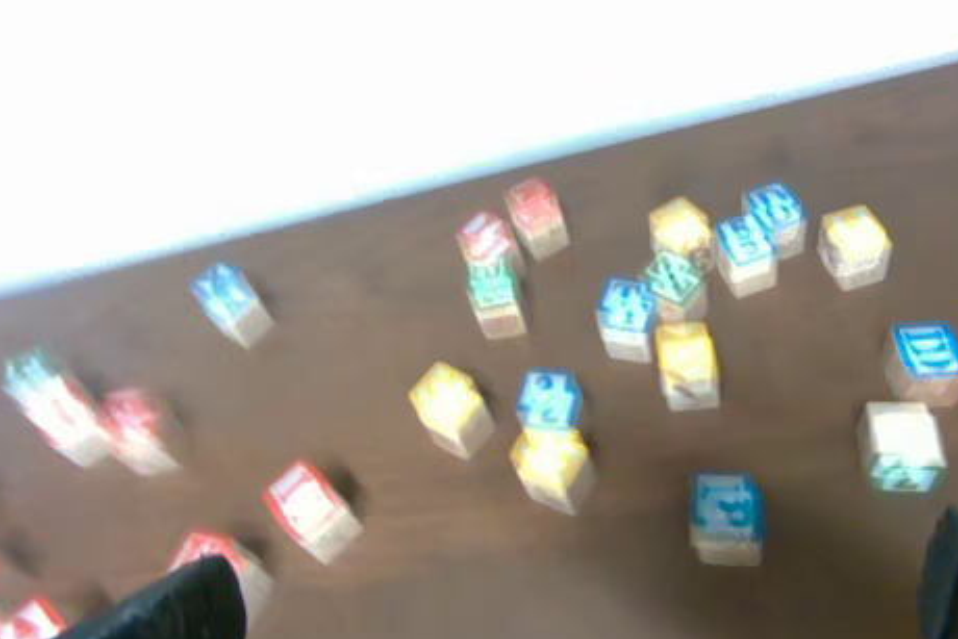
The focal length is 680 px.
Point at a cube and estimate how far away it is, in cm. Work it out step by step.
Pixel: (729, 500)
Edge pixels: (726, 473), (726, 565)
Span in the image = 565 − 473 = 92 px
Actual span ≈ 4.5 cm
Distance = focal length × actual span / span in the image = 680 × 4.5 / 92 = 33.3 cm
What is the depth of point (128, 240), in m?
0.564
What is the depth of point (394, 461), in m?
0.418
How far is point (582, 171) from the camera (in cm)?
56.4
